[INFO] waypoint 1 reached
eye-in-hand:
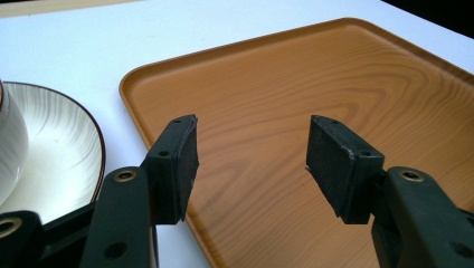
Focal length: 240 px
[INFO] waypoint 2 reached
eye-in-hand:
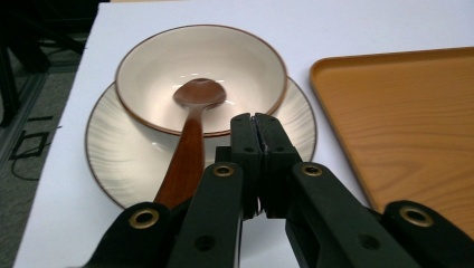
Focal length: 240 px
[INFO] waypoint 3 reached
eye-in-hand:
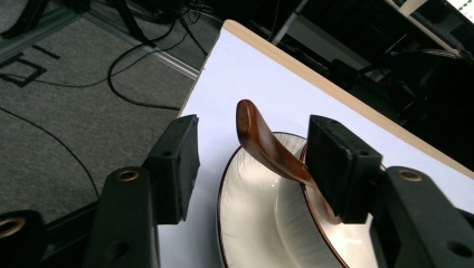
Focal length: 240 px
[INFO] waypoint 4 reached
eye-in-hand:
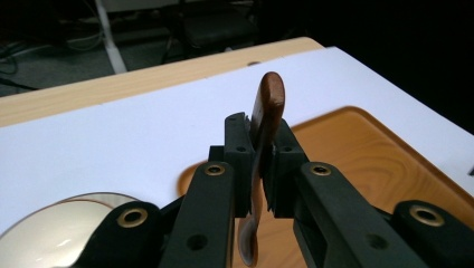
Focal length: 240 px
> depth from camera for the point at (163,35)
190.4 centimeters
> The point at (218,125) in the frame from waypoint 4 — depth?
40.7 centimeters
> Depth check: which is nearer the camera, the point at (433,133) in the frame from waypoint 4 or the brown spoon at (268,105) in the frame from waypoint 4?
the brown spoon at (268,105) in the frame from waypoint 4
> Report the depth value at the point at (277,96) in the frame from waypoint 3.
32.7 centimeters
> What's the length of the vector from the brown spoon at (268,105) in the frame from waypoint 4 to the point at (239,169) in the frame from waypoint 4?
2.4 centimeters
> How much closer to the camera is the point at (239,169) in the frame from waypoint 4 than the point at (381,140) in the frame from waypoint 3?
33.2 centimeters
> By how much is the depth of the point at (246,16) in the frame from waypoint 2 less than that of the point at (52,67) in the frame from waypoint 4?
114.7 centimeters
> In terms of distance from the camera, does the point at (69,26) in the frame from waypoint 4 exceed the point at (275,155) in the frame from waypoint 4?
yes
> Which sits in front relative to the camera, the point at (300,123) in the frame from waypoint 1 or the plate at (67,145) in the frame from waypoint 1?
the plate at (67,145) in the frame from waypoint 1
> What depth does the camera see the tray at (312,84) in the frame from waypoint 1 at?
26.7 centimeters
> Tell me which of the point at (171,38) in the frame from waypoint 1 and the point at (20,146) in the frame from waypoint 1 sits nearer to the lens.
the point at (20,146) in the frame from waypoint 1
